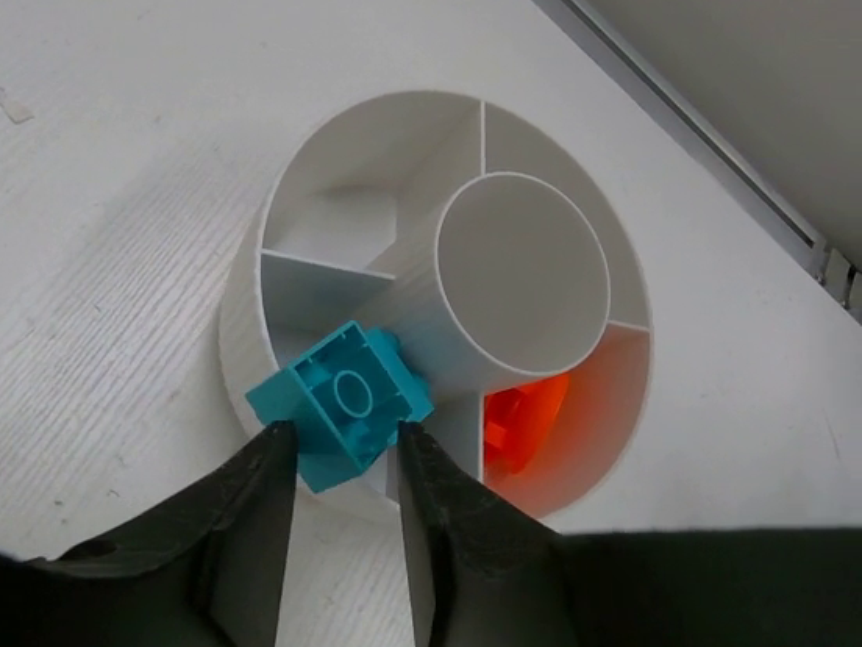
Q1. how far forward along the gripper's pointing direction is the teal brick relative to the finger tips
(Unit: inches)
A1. about 0.3 in

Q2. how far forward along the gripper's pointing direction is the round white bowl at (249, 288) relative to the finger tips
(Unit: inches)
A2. about 1.7 in

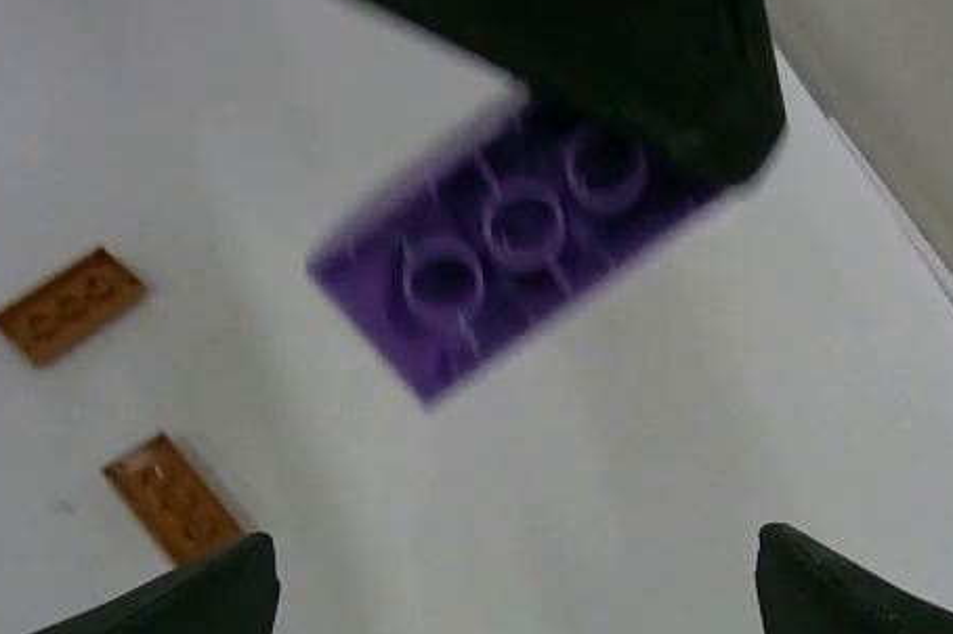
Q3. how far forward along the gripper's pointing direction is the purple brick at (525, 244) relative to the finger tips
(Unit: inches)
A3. about 1.0 in

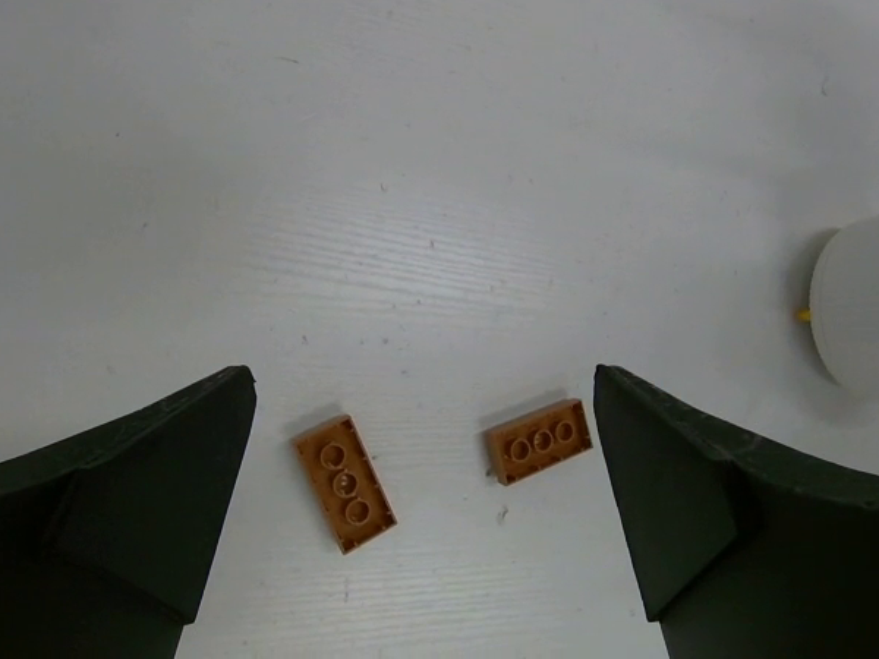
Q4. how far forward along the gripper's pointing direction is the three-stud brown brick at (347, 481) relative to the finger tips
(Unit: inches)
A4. about 1.5 in

